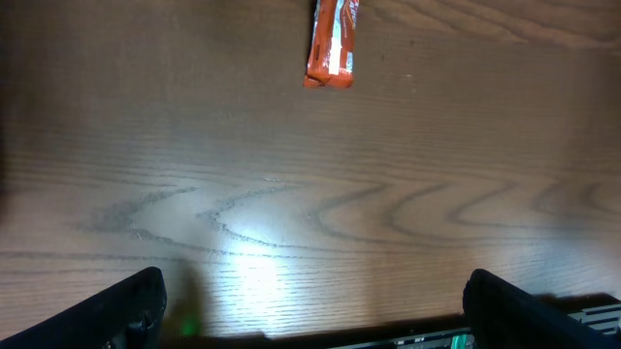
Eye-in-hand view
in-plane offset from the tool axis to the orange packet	right 18 mm, up 39 mm
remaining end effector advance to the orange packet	255 mm
